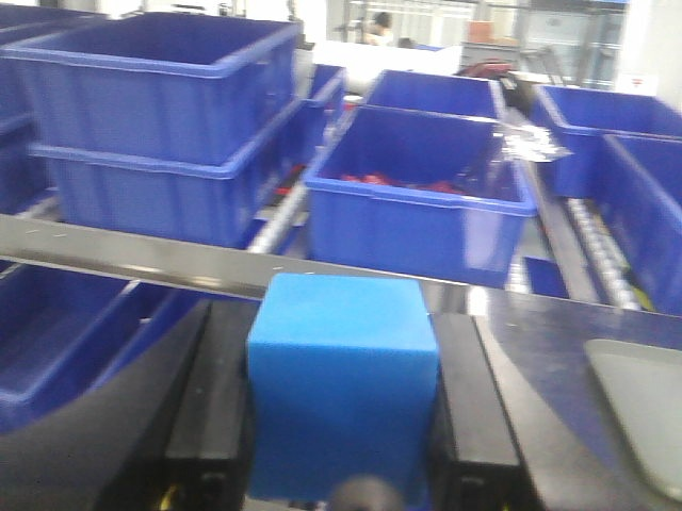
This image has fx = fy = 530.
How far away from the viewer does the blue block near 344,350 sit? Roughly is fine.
9 cm
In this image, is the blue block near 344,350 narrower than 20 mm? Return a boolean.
False
